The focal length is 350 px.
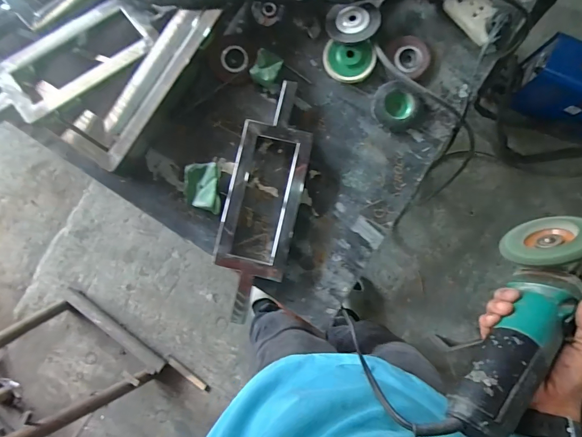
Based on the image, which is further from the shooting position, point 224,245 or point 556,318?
point 224,245

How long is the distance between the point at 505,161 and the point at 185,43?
123.3cm

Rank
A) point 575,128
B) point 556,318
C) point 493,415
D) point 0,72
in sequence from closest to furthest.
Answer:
point 493,415, point 556,318, point 0,72, point 575,128

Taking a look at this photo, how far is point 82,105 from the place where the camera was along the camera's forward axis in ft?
2.073

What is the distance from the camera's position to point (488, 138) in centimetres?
135.3

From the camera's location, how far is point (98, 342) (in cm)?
142.5

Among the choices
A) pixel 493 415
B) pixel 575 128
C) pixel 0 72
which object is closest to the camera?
pixel 493 415

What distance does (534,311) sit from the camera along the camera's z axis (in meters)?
0.377

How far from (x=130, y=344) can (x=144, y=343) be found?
0.057 m

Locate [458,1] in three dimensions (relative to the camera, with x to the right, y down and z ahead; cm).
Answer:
(30.5, -39.5, 64.2)

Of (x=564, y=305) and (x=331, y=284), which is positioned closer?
(x=564, y=305)

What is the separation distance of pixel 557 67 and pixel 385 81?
85.8 centimetres

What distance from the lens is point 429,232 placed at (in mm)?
1370

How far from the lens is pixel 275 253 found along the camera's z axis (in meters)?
0.631

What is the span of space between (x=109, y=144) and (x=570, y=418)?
73.5 cm

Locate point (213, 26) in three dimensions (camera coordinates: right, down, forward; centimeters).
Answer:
(-14.2, -35.1, 64.6)

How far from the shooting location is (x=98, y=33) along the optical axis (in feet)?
2.166

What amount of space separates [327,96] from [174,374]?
121.1 centimetres

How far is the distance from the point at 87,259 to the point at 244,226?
110.5cm

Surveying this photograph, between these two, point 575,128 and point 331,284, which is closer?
point 331,284

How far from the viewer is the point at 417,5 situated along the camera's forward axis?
26.30 inches

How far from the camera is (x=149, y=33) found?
26.03 inches

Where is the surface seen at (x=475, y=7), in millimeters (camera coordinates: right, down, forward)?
(333, -381, 636)
